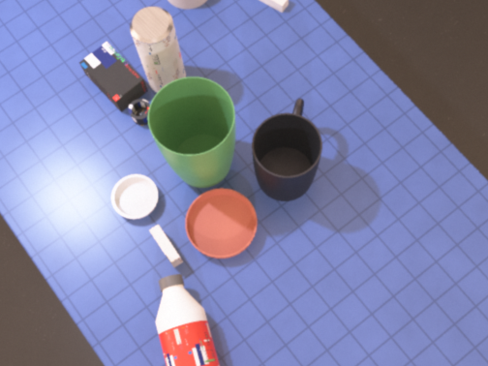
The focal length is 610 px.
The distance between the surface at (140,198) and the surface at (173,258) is 11 cm.
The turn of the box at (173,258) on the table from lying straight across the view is 56°.
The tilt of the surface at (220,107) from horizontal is 86°.
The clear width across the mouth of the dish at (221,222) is 9 cm.
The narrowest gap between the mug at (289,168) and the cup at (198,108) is 2 cm.
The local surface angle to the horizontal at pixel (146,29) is 0°.
